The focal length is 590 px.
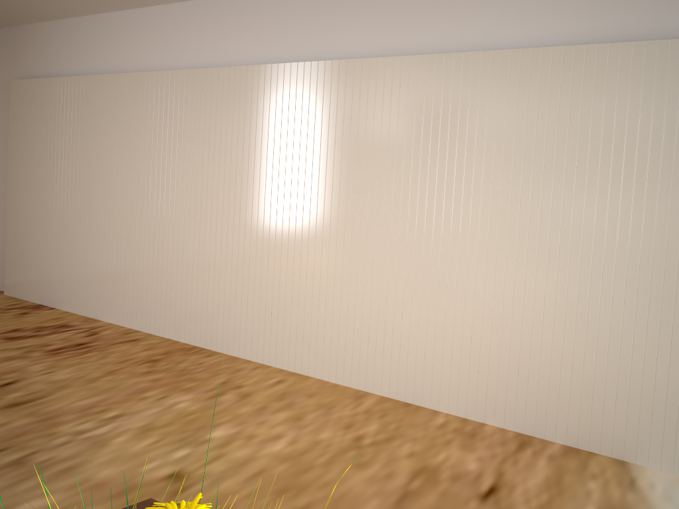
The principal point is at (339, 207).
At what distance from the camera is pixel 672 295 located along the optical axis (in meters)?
2.63

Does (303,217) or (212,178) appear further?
(212,178)

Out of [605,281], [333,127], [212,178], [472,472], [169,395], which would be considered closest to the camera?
[472,472]

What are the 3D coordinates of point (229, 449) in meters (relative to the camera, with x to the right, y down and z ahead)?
(-0.50, 1.09, 2.64)

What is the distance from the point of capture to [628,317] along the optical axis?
8.94ft

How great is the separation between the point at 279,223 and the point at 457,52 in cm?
151

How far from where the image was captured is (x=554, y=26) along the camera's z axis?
294cm

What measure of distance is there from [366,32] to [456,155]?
3.15 feet

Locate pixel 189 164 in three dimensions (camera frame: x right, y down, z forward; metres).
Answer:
(-1.06, -0.30, 4.15)

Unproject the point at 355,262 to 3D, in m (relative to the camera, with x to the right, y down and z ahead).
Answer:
(0.10, 0.33, 3.47)

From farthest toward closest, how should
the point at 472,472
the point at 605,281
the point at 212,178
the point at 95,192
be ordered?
the point at 95,192
the point at 212,178
the point at 605,281
the point at 472,472

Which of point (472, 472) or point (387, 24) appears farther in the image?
point (387, 24)

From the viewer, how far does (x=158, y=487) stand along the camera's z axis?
2.29m

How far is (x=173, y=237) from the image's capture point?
424 cm

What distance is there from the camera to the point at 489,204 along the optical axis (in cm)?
305

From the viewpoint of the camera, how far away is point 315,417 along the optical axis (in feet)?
9.94

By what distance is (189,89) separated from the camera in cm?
413

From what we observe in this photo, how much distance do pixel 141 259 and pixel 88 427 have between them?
1796mm

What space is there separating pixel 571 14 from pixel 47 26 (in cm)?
433

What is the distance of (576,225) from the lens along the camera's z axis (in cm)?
283

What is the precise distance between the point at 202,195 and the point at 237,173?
344mm

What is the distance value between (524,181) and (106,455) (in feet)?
7.60
